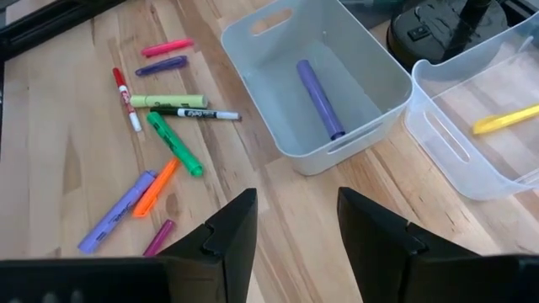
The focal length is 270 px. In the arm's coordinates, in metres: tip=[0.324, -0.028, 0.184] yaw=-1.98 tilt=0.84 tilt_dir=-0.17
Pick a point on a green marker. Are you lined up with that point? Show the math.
Green marker: pixel (154, 118)
Spot straight below the gripper: (333, 250)
Offset right in the image ≈ -0.223 m
Offset up in the image ≈ 0.172 m
Image right, in the arm's axes = (cos(yaw), sin(yaw)) = (cos(-1.98), sin(-1.98)) = (-0.398, -0.917)
Image up, in the arm's axes = (-sin(yaw), cos(yaw)) = (0.917, -0.398)
Move = offset right * image right + offset up * image up = -0.223 * (-0.398, -0.917) + 0.172 * (0.917, -0.398) = (0.246, 0.136) m
Target = tip + move = (0.324, -0.028) + (0.246, 0.136) = (0.570, 0.108) m
Length of the move = sqrt(0.246^2 + 0.136^2) = 0.281 m
Lined up (within 0.02 m)? 0.281 >= 0.02, so no
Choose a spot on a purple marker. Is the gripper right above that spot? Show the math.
Purple marker: pixel (90, 242)
Spot straight below the gripper: (333, 250)
Offset right in the image ≈ -0.278 m
Offset up in the image ≈ 0.011 m
Image right, in the arm's axes = (cos(yaw), sin(yaw)) = (cos(-1.98), sin(-1.98)) = (-0.398, -0.917)
Image up, in the arm's axes = (-sin(yaw), cos(yaw)) = (0.917, -0.398)
Move = offset right * image right + offset up * image up = -0.278 * (-0.398, -0.917) + 0.011 * (0.917, -0.398) = (0.121, 0.251) m
Target = tip + move = (0.324, -0.028) + (0.121, 0.251) = (0.445, 0.223) m
Length of the move = sqrt(0.121^2 + 0.251^2) = 0.279 m
Lined up (within 0.02 m)? 0.279 >= 0.02, so no
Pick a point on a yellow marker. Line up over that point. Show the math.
Yellow marker: pixel (494, 122)
Spot straight below the gripper: (333, 250)
Offset right in the image ≈ 0.177 m
Offset up in the image ≈ 0.119 m
Image right, in the arm's axes = (cos(yaw), sin(yaw)) = (cos(-1.98), sin(-1.98)) = (-0.398, -0.917)
Image up, in the arm's axes = (-sin(yaw), cos(yaw)) = (0.917, -0.398)
Move = offset right * image right + offset up * image up = 0.177 * (-0.398, -0.917) + 0.119 * (0.917, -0.398) = (0.039, -0.210) m
Target = tip + move = (0.324, -0.028) + (0.039, -0.210) = (0.363, -0.238) m
Length of the move = sqrt(0.039^2 + (-0.210)^2) = 0.214 m
Lined up already (within 0.02 m)? 0.214 >= 0.02, so no
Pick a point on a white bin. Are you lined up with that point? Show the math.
White bin: pixel (321, 36)
Spot straight below the gripper: (333, 250)
Offset right in the image ≈ 0.010 m, ignoring height (the point only appears left of the landing spot because of the viewpoint)
Offset up in the image ≈ 0.271 m
Image right, in the arm's axes = (cos(yaw), sin(yaw)) = (cos(-1.98), sin(-1.98)) = (-0.398, -0.917)
Image up, in the arm's axes = (-sin(yaw), cos(yaw)) = (0.917, -0.398)
Move = offset right * image right + offset up * image up = 0.010 * (-0.398, -0.917) + 0.271 * (0.917, -0.398) = (0.245, -0.117) m
Target = tip + move = (0.324, -0.028) + (0.245, -0.117) = (0.569, -0.145) m
Length of the move = sqrt(0.245^2 + (-0.117)^2) = 0.272 m
Lined up (within 0.02 m)? 0.272 >= 0.02, so no
